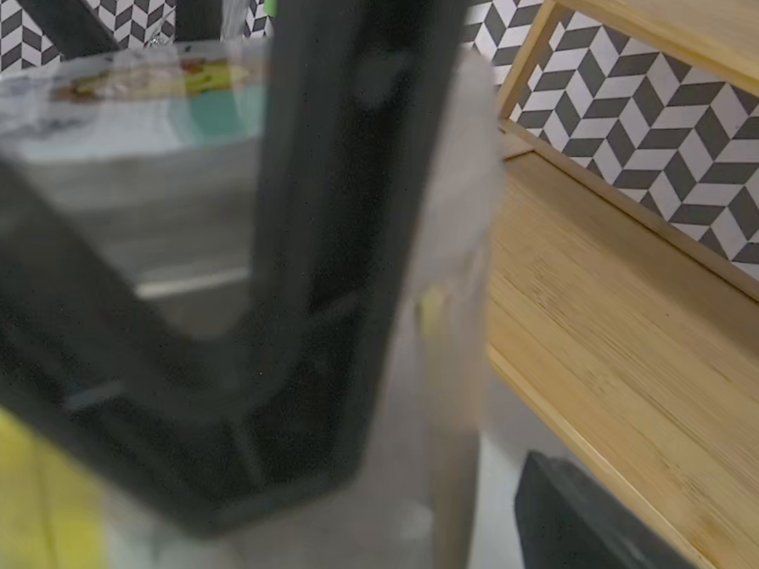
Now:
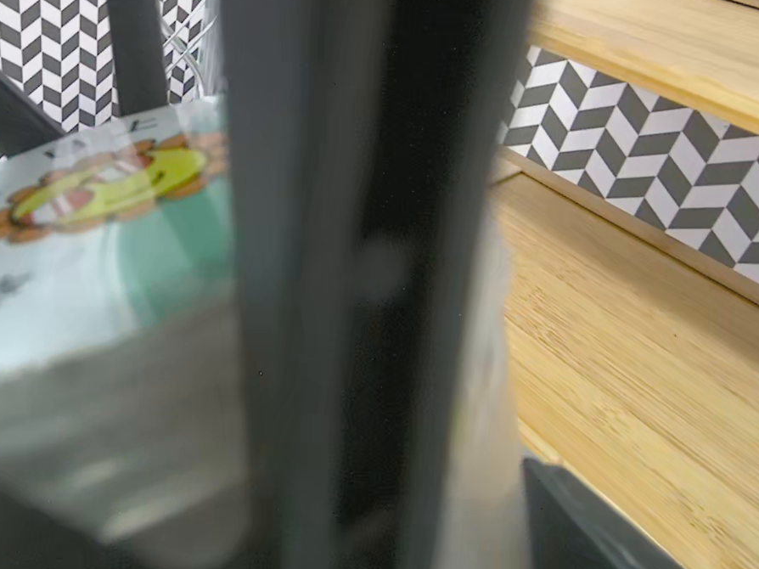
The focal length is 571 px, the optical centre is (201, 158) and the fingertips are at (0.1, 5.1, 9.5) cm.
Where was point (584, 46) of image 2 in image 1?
[618, 11]
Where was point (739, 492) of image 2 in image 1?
[715, 457]
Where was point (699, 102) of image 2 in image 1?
[728, 74]
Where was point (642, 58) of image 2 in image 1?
[676, 27]
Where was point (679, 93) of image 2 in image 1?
[709, 64]
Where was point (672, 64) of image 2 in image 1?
[706, 36]
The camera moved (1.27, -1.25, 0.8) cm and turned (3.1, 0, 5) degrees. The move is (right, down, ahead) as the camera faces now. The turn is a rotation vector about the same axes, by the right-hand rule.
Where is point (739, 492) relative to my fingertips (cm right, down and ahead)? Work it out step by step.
Same point in image 1: (715, 457)
Lens distortion: small
With the camera's turn undone = (715, 457) rotated by (-3.1, 0, -5) degrees = (756, 450)
Disparity in y = 450 - 492 = -42 px
Pixels from centre = 450 - 158 = 292 px
Depth = (focal length · move down - pixels from centre · move ahead) / disparity = (571 · (-1.25) - 292 · 0.8) / (-42) = (-713.75 - 233.6) / (-42) = -947.35 / (-42) = 22.6 cm
Right of the camera ≈ 21.4 cm
Down from the camera ≈ 12.4 cm
Offset = (right, down, depth) - fingertips = (21.4, 12.4, 22.6) - (0.1, 5.1, 9.5) = (21.3, 7.3, 13.1) cm
Between the fingers? no
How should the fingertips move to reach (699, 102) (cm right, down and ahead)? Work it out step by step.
Same point in image 1: (728, 74)
Lens distortion: small
With the camera's turn undone = (728, 74) rotated by (-3.1, 0, -5) degrees = (716, 60)
Disparity in y = 60 - 102 = -42 px
Pixels from centre = 60 - 158 = -98 px
Depth = (focal length · move down - pixels from centre · move ahead) / disparity = (571 · (-1.25) - (-98) · 0.8) / (-42) = (-713.75 - (-78.4)) / (-42) = -635.35 / (-42) = 15.1 cm
Right of the camera = (x - centre x) · depth / focal length = (699 - 201) · 15.1 / 571 = 13.2 cm
Down from the camera = (y - centre y) · depth / focal length = (102 - 158) · 15.1 / 571 = -1.5 cm
Offset = (right, down, depth) - fingertips = (13.2, -1.5, 15.1) - (0.1, 5.1, 9.5) = (13.1, -6.6, 5.6) cm
Between the fingers? no
